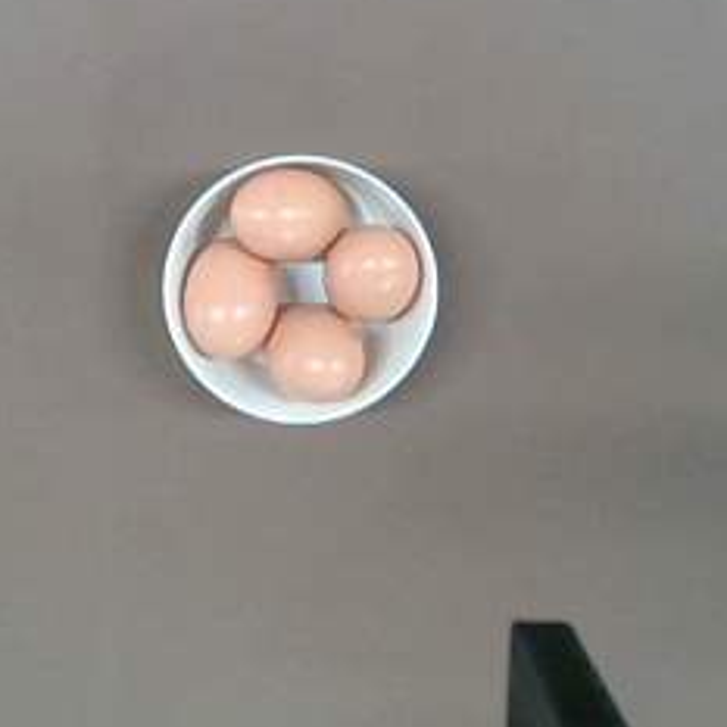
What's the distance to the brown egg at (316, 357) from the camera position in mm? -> 523
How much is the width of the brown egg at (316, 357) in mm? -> 42
